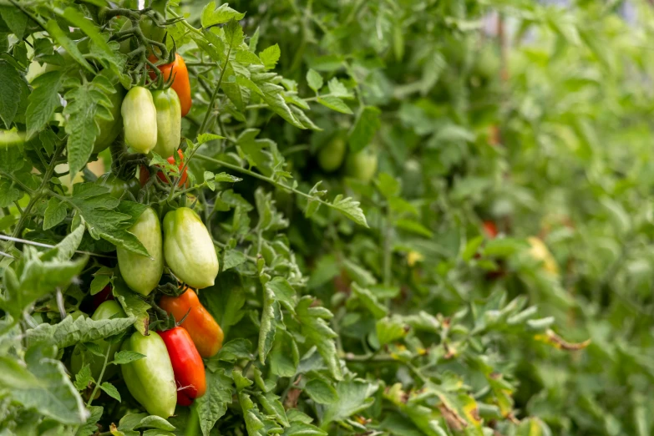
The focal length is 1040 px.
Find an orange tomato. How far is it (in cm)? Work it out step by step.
Location: (195, 321)
Endpoints: (164, 295), (218, 350)
Span in pixels = sqrt((218 - 164)^2 + (350 - 295)^2) = 77 px
Physical span ≈ 6.7 cm
Depth = focal length * physical span / span in pixels = 1040 * 6.7 / 77 = 90.5 cm
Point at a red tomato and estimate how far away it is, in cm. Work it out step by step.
Location: (185, 365)
Endpoints: (174, 327), (192, 402)
Span in pixels = sqrt((192 - 174)^2 + (402 - 327)^2) = 77 px
Physical span ≈ 6.4 cm
Depth = focal length * physical span / span in pixels = 1040 * 6.4 / 77 = 86.4 cm
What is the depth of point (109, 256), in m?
0.873
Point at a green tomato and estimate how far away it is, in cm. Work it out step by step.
Location: (150, 374)
Endpoints: (138, 332), (164, 418)
Span in pixels = sqrt((164 - 138)^2 + (418 - 332)^2) = 90 px
Physical span ≈ 7.3 cm
Depth = focal length * physical span / span in pixels = 1040 * 7.3 / 90 = 84.4 cm
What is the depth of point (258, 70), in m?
0.878
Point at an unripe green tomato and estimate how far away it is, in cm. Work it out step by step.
Location: (139, 263)
Endpoints: (138, 292), (150, 207)
Span in pixels = sqrt((150 - 138)^2 + (292 - 207)^2) = 86 px
Physical span ≈ 7.0 cm
Depth = focal length * physical span / span in pixels = 1040 * 7.0 / 86 = 84.7 cm
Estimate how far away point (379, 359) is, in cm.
111.6
